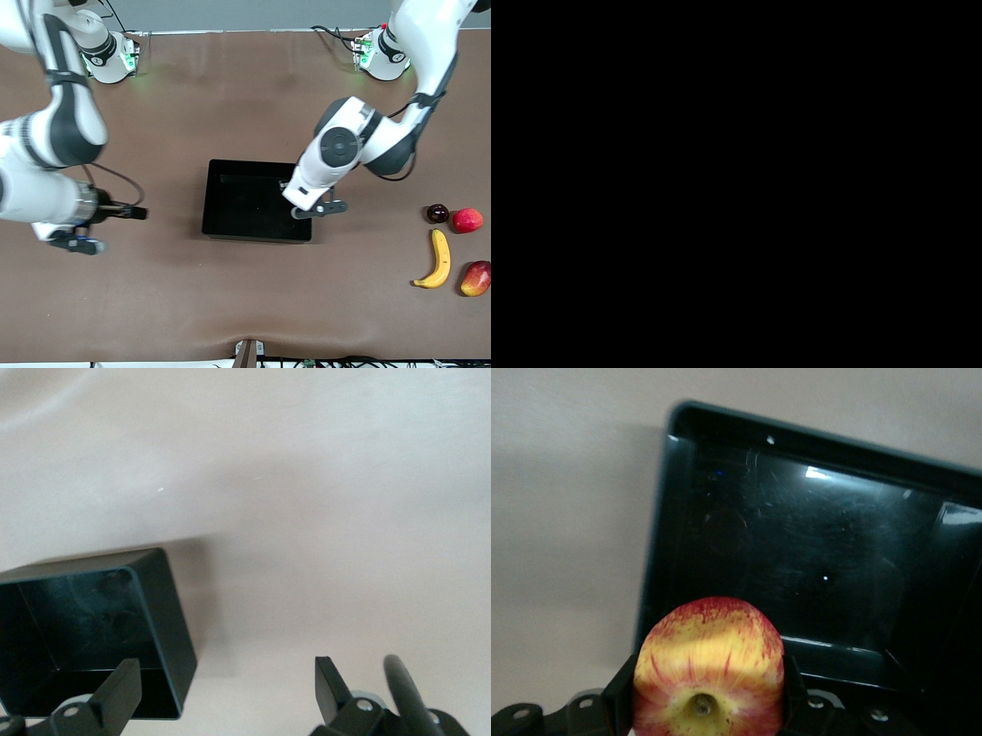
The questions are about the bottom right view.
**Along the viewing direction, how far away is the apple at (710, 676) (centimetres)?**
About 11.8 centimetres

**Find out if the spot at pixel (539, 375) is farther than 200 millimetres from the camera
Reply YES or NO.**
YES

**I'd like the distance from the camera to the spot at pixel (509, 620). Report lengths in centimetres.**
About 32.9 centimetres

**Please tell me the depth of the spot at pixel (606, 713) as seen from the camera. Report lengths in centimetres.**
About 10.8 centimetres

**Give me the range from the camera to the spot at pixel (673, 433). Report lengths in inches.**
About 8.1 inches

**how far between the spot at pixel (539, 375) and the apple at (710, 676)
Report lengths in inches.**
About 11.5 inches

